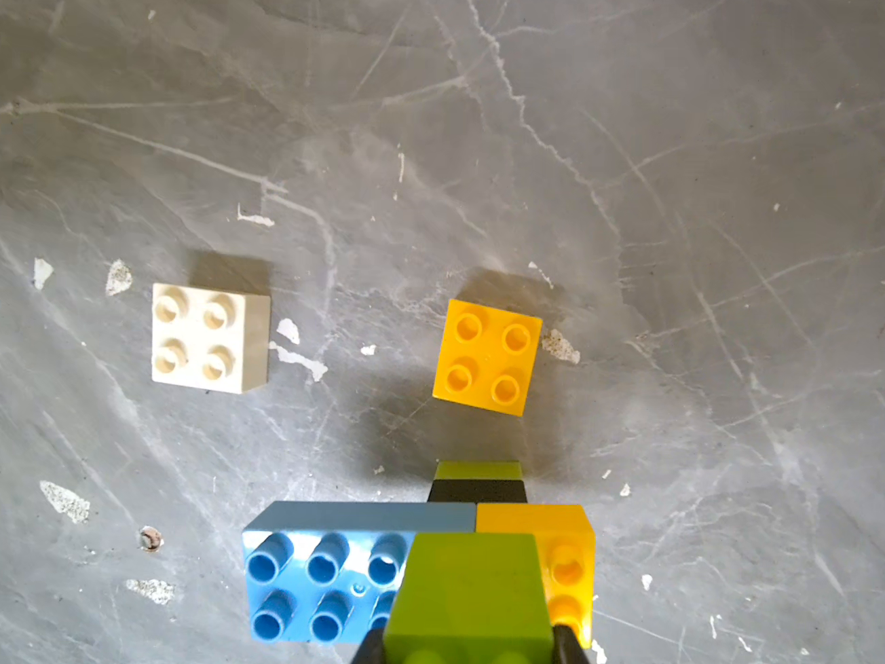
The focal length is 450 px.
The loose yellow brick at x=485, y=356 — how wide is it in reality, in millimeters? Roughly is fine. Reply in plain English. Roughly 28 millimeters.
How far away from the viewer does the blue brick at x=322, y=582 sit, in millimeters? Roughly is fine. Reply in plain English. Close to 119 millimeters.
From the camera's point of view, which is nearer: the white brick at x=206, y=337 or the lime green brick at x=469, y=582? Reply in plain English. The nearer one is the lime green brick.
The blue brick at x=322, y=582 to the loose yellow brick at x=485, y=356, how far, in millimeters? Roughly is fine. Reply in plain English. Around 73 millimeters.
